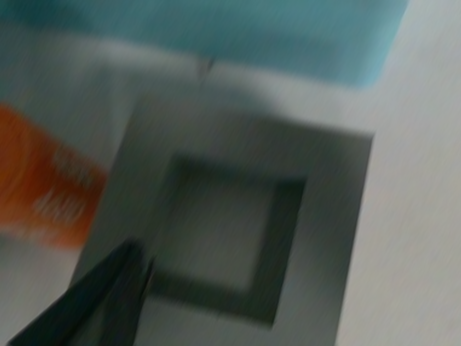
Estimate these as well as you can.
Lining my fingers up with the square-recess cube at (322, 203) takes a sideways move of 0.6 cm right.
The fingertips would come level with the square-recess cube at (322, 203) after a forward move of 4.9 cm.
